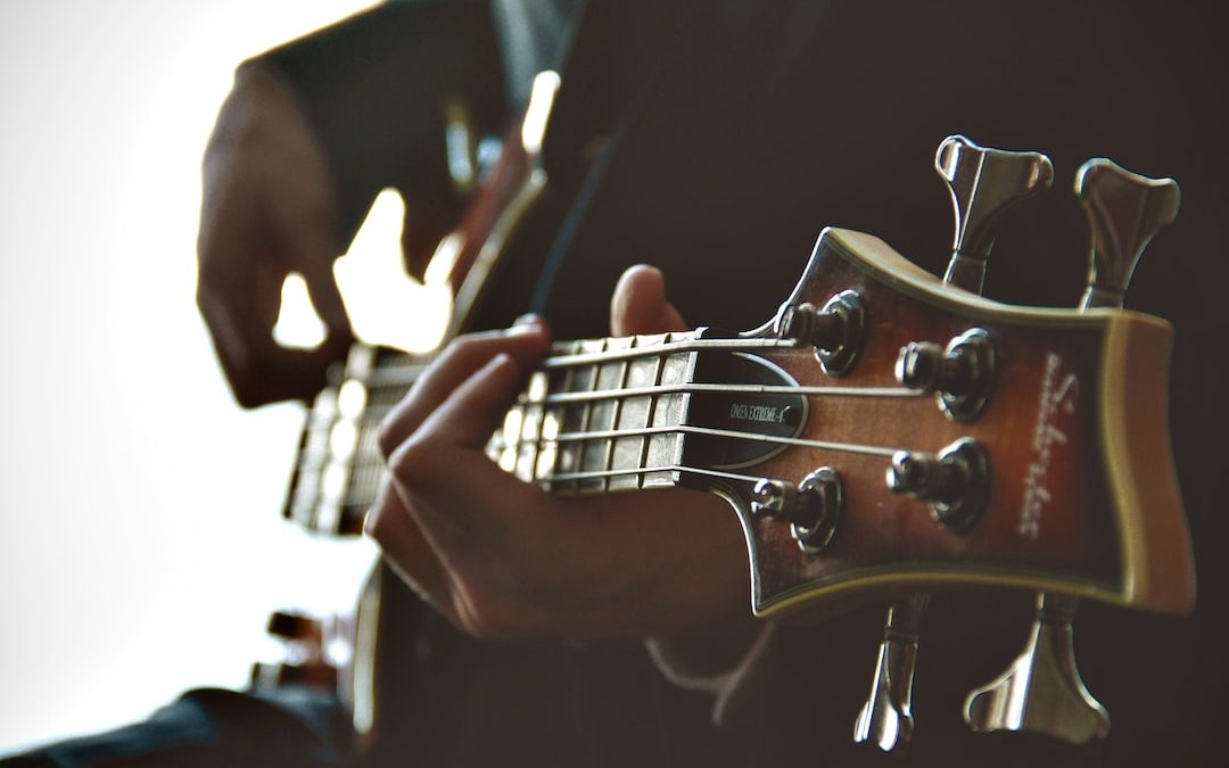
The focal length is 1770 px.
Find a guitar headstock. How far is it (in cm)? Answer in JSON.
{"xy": [968, 446], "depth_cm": 39.2}
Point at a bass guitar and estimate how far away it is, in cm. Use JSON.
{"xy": [896, 438], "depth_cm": 42.2}
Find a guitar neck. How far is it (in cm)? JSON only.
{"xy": [536, 436], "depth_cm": 60.9}
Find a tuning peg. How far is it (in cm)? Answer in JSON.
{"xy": [983, 199], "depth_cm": 41.5}
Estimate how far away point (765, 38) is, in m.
0.606
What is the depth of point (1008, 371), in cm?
38.9
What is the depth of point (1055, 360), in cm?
37.6
